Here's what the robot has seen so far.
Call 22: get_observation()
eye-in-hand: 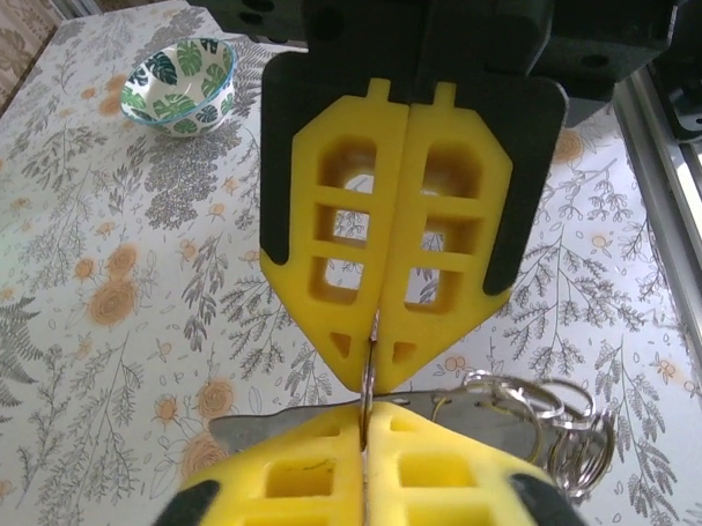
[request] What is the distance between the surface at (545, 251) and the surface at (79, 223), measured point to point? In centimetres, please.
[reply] 43.4
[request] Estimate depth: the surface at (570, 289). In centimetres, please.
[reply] 30.9
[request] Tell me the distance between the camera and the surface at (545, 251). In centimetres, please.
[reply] 32.7
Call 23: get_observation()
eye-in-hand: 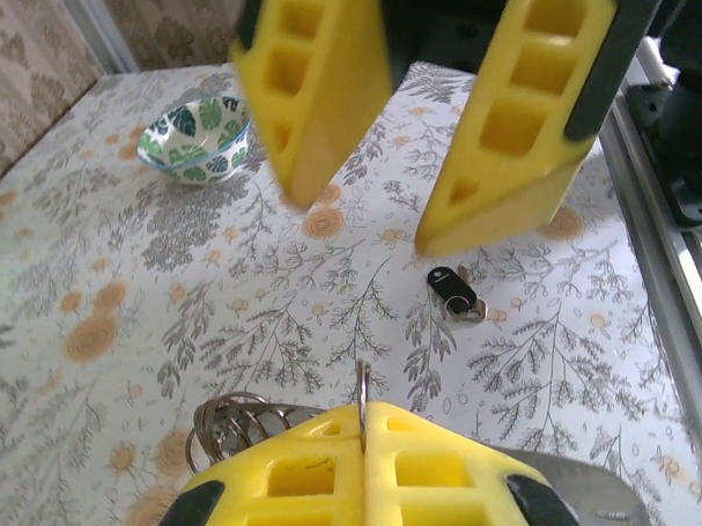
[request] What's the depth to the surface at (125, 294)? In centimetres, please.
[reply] 40.5
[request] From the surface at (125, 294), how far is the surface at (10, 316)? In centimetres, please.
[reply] 11.2
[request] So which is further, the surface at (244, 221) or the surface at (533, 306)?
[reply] surface at (244, 221)
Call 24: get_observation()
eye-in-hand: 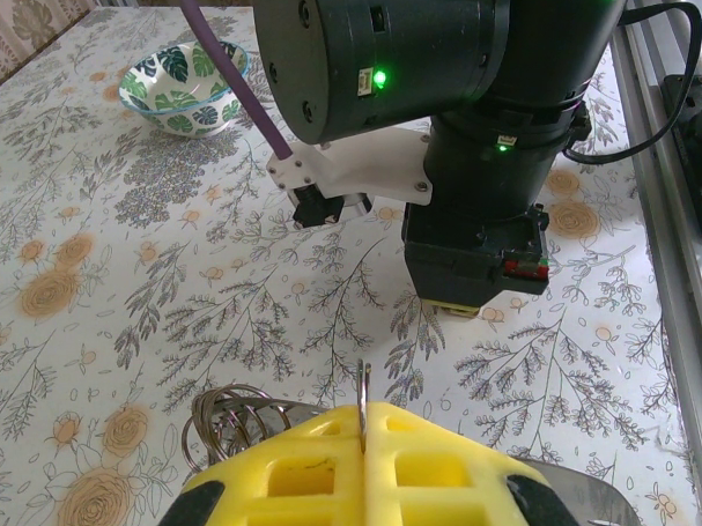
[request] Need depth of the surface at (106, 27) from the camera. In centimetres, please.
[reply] 63.1
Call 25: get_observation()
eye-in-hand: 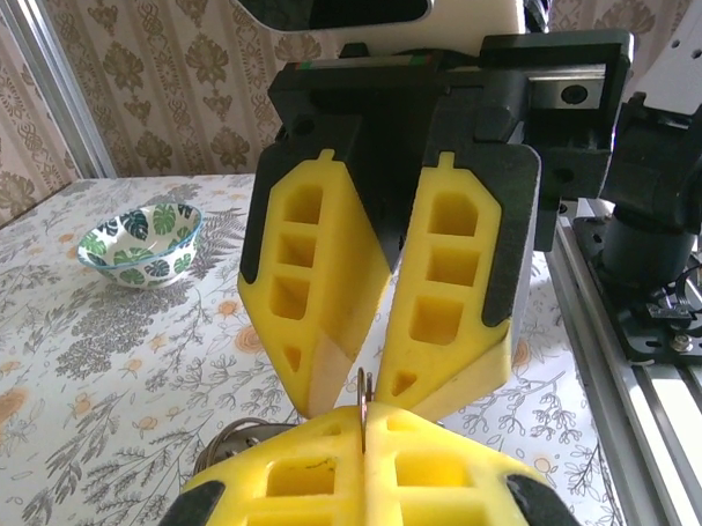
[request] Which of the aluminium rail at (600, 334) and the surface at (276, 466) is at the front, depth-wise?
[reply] surface at (276, 466)
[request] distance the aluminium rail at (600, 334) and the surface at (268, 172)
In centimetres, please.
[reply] 32.8
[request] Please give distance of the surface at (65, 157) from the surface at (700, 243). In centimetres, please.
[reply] 88.4
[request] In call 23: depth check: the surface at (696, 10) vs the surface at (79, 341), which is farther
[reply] surface at (79, 341)
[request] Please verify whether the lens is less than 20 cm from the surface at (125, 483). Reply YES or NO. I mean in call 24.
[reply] NO
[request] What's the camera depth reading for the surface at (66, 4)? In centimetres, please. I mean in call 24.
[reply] 64.9
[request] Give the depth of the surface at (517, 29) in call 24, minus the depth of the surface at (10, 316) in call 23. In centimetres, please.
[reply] -26.8
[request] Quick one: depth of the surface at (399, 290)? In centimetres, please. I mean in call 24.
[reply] 31.3
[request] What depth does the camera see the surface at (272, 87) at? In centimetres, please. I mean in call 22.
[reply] 7.9
